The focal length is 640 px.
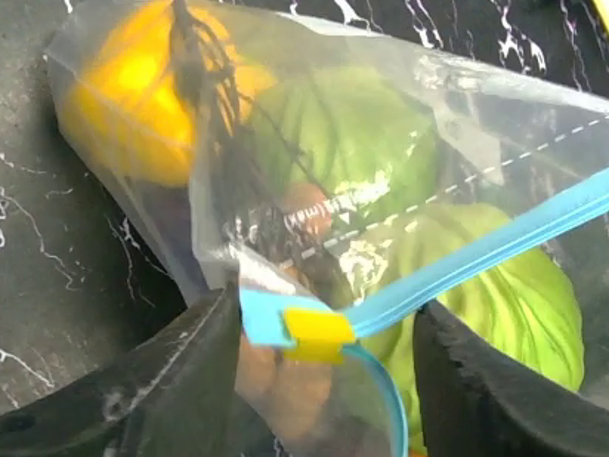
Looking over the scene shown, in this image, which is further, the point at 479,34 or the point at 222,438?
the point at 479,34

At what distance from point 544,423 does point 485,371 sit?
0.021m

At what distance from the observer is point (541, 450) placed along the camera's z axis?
0.060 metres

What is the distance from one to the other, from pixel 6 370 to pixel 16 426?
27.5 cm

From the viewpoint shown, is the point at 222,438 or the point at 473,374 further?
the point at 222,438

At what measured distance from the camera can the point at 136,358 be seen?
102 millimetres

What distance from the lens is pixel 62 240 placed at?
33.4 cm

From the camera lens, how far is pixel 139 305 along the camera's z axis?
0.354 m

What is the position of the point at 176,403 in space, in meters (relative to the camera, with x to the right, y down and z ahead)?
(-0.019, 0.026, 0.095)

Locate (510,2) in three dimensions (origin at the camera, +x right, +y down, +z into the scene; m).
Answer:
(0.168, -0.184, 0.509)

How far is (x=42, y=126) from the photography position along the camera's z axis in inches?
12.89

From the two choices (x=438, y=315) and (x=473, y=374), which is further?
(x=438, y=315)

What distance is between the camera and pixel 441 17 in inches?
18.51

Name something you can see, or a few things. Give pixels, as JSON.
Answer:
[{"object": "zip-top bag", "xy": [544, 147]}]

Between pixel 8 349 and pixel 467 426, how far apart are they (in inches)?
11.43

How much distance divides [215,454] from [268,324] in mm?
28

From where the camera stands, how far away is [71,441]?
65 millimetres

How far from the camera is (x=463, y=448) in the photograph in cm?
8.8
